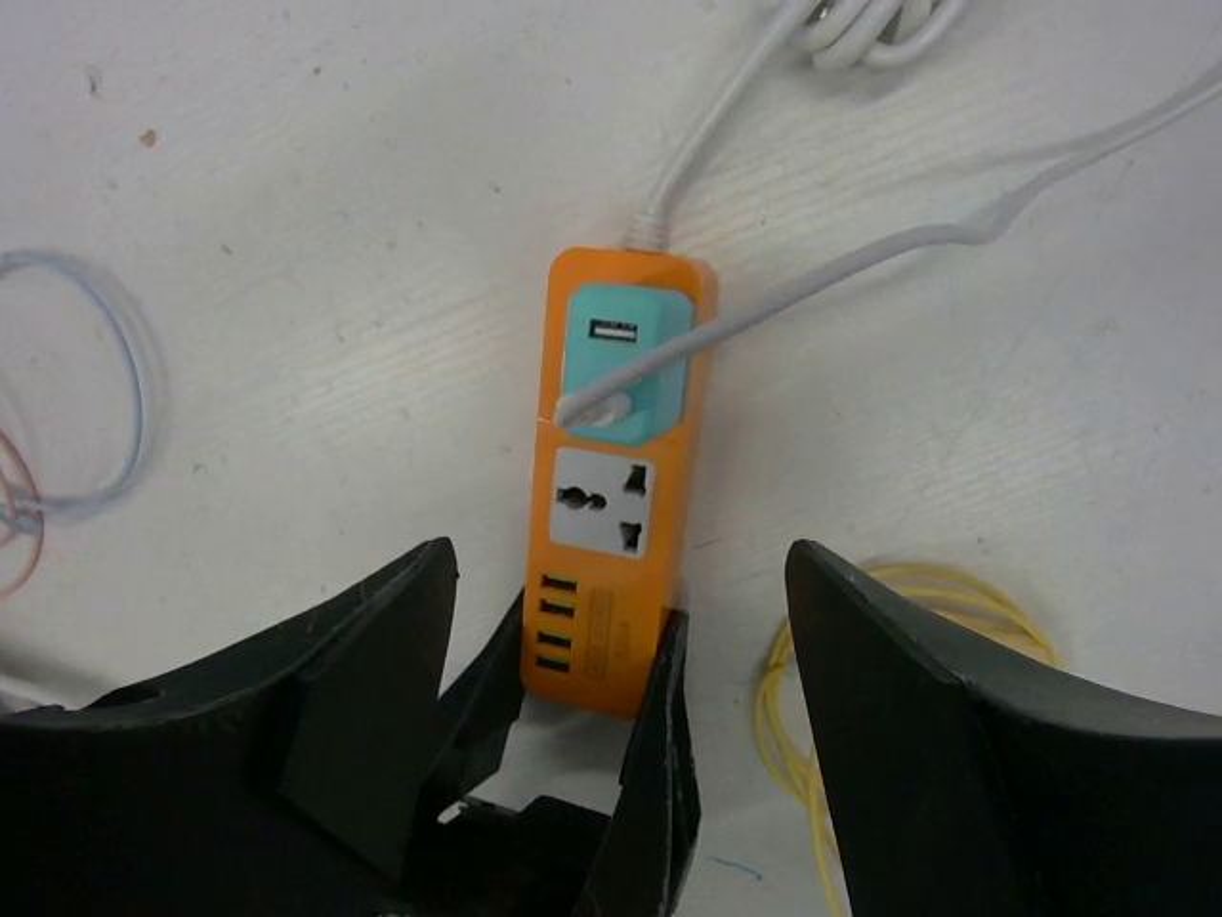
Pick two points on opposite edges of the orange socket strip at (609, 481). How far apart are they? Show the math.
True size ≈ 5.1 cm
Edge pixels: (535, 473), (689, 490)
Size in pixels = √((689 - 535)² + (490 - 473)²) = 155 px
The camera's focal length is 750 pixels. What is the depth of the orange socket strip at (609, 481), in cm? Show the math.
Depth = focal length × true size / size in pixels = 750 × 5.1 / 155 = 24.7 cm
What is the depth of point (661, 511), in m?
0.244
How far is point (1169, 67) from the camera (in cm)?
22.1
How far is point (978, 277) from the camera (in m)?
0.243
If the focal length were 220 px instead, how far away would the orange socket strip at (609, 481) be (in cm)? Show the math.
Depth = focal length × true size / size in pixels = 220 × 5.1 / 155 = 7.2 cm
